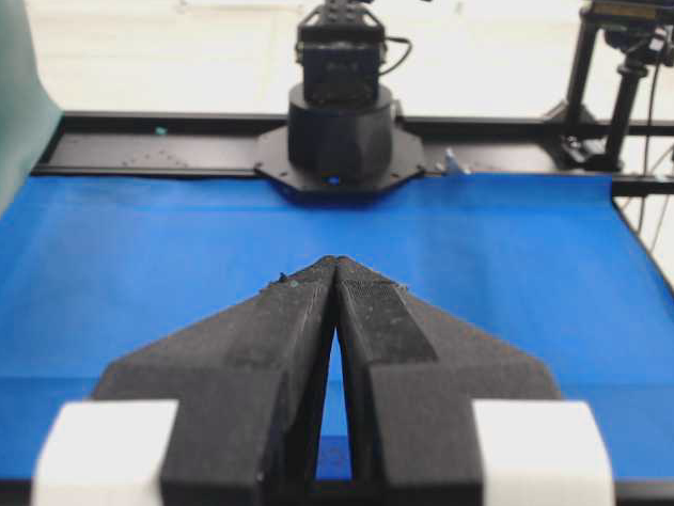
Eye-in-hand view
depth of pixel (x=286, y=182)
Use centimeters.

74.9 cm

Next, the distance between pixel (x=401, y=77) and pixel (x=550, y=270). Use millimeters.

2118 mm

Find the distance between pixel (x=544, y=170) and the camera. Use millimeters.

836 mm

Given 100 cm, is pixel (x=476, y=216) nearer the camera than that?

yes

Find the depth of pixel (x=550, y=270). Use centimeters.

65.7 cm

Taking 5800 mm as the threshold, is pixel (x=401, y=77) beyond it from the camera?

no

